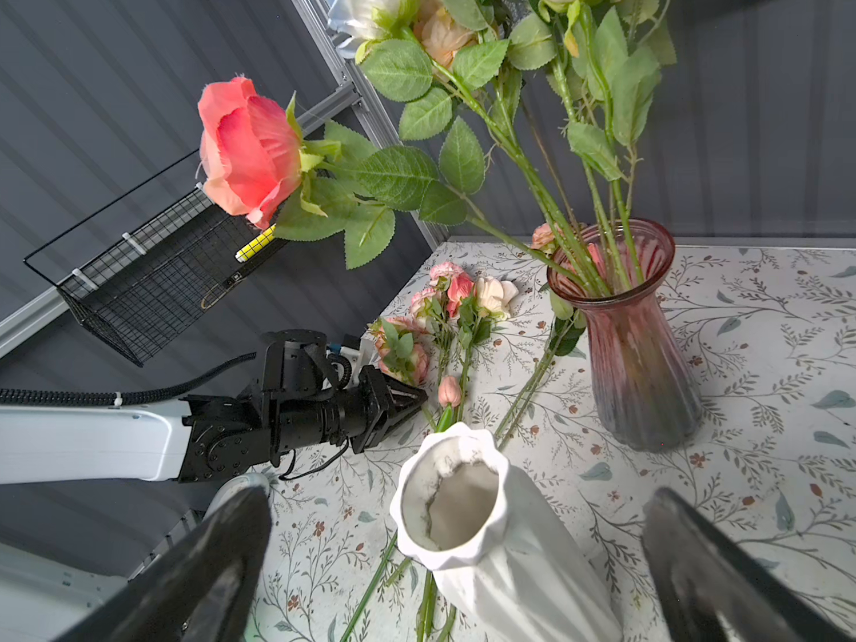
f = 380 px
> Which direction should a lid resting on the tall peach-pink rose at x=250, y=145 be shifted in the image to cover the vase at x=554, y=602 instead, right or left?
right
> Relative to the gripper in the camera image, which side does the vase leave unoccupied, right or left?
left
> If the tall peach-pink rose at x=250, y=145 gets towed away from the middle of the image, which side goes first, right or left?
left
